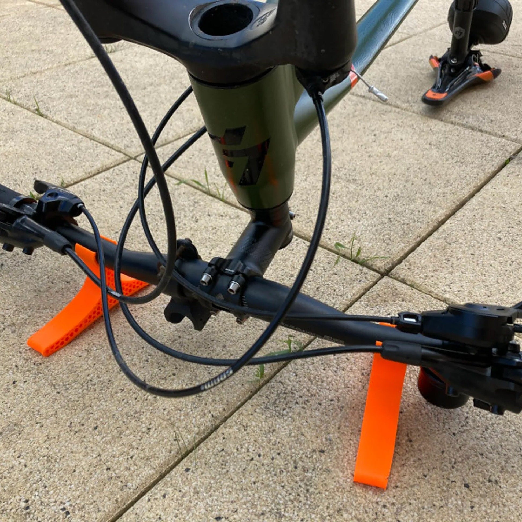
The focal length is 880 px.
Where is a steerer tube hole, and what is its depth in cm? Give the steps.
Position in the image: (225, 19)
Opposite edges: (198, 25), (253, 13)
Size in the image = √((253 - 198)² + (25 - 13)²) = 56 px
True size ≈ 3.5 cm
Depth = focal length · true size / size in the image = 880 · 3.5 / 56 = 55.0 cm
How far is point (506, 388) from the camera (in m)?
0.557
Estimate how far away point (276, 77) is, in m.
0.570
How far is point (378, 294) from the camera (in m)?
0.746
